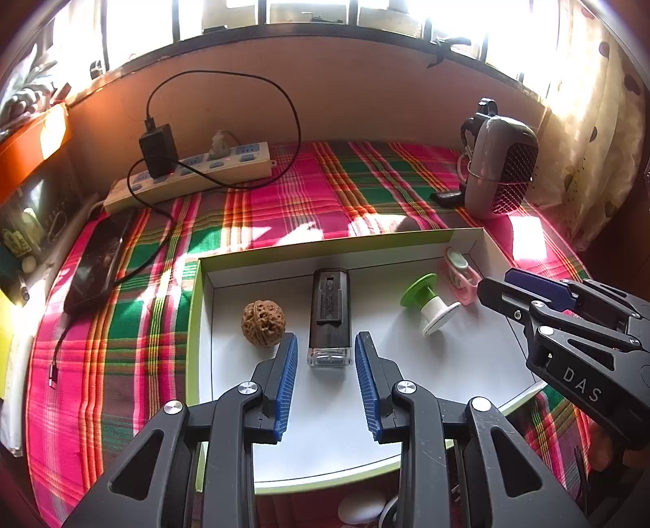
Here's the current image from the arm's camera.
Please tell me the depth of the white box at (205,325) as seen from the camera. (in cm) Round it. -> 15 cm
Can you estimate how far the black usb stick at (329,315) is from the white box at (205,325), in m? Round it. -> 0.08 m
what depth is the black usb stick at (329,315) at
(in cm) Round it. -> 15 cm
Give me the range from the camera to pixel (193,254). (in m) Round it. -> 0.21 m
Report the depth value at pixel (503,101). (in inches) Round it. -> 14 in
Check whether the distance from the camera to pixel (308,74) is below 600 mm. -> yes
